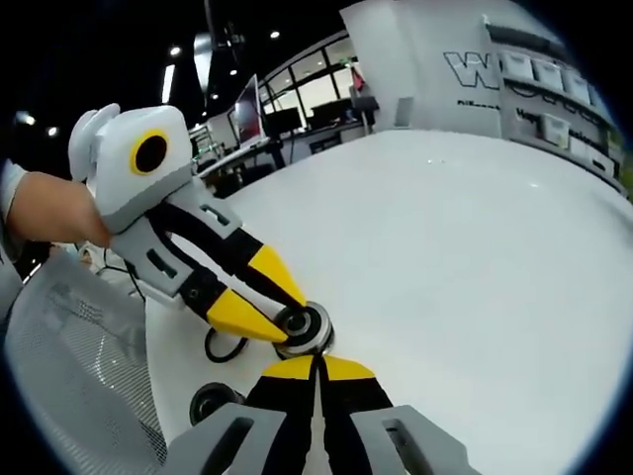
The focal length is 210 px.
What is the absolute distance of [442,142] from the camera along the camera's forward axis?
540 mm

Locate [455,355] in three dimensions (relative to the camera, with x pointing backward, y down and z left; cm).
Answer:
(-9.7, 6.4, -8.4)

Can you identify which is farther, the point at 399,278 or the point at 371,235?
the point at 371,235

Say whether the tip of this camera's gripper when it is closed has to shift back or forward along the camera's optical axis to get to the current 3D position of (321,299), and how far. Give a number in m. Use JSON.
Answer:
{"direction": "forward", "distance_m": 0.042}

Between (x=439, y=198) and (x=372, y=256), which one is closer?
(x=372, y=256)

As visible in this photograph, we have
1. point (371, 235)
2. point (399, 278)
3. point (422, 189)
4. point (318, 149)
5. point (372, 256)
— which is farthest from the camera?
point (318, 149)

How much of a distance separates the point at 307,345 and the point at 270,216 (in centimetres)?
26.2

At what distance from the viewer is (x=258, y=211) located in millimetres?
382

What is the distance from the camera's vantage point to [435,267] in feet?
0.522

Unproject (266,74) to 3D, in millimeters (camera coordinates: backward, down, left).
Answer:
(-2834, -3358, 990)

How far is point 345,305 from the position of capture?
15.7 centimetres

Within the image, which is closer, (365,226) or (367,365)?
(367,365)

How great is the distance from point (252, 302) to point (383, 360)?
0.127 metres

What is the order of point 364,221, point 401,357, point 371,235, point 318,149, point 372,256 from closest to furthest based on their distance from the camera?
point 401,357 → point 372,256 → point 371,235 → point 364,221 → point 318,149

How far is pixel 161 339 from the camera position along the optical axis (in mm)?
169

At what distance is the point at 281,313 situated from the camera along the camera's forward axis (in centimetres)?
14.1

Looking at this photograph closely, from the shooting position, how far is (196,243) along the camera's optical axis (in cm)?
14.1

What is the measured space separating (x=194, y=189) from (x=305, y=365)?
5.28 inches

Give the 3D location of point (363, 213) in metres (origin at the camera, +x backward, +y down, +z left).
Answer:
(-0.267, -0.050, -0.058)

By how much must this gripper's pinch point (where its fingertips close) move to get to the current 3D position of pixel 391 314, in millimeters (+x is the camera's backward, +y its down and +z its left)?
(-13, -17, -47)

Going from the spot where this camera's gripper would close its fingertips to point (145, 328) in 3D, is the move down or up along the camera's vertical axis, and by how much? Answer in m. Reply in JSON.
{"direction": "down", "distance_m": 0.037}

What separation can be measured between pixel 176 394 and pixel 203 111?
5.148 metres

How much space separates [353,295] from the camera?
6.39 inches

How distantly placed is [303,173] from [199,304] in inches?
19.14

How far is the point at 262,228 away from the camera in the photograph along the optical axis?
0.312 meters

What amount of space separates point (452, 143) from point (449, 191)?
1.414 ft

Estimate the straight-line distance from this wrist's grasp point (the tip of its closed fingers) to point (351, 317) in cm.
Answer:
3.2
